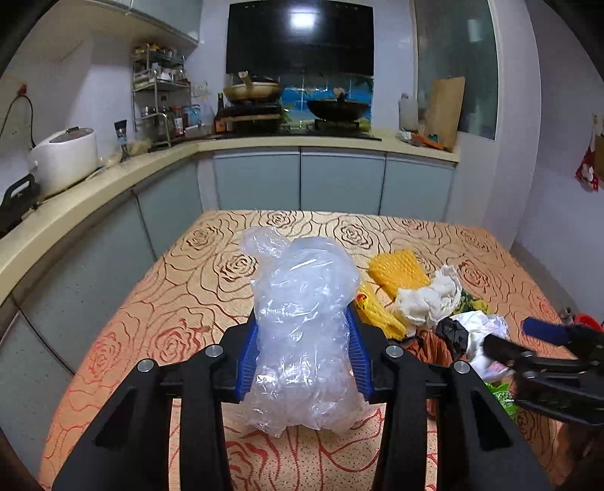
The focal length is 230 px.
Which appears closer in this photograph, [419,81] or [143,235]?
[143,235]

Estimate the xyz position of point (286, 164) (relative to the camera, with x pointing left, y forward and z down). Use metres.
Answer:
(0.062, 0.900, -0.353)

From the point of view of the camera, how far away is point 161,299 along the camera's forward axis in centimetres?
25.0

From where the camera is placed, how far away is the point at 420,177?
3.040ft

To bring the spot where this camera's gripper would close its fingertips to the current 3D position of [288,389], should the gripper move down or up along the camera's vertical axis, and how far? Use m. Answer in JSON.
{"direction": "down", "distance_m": 0.026}

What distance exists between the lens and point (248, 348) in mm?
83

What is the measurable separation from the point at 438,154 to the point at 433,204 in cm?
24.9

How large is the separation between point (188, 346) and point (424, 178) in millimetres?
1083

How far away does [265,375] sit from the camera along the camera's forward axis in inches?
3.63

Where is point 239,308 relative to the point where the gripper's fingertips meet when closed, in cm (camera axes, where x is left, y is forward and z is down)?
(6.8, 11.8, 2.8)

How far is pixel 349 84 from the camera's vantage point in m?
1.148

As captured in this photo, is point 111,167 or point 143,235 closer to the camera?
point 143,235

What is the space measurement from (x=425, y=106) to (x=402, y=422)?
1562 millimetres

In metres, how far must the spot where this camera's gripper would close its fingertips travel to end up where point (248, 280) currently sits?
0.170

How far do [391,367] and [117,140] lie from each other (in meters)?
1.087

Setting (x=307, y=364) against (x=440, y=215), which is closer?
(x=307, y=364)

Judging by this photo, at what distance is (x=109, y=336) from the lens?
189 millimetres

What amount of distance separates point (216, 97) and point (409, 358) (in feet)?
5.125

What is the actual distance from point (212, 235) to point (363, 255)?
0.833ft

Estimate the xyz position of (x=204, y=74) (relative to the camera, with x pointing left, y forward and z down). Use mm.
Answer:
(605, 1046, -1096)

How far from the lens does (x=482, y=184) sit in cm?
72.9

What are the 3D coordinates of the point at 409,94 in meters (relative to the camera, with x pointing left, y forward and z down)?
(-0.701, 1.149, -1.023)

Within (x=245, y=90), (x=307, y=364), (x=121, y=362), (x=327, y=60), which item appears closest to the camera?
(x=307, y=364)

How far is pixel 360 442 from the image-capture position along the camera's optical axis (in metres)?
0.127

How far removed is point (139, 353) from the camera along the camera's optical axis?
0.591 feet

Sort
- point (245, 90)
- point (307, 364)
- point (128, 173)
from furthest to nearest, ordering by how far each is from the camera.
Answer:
point (245, 90) > point (128, 173) > point (307, 364)

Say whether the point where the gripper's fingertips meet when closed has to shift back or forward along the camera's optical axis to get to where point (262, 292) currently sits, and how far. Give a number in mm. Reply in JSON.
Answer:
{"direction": "back", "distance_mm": 18}
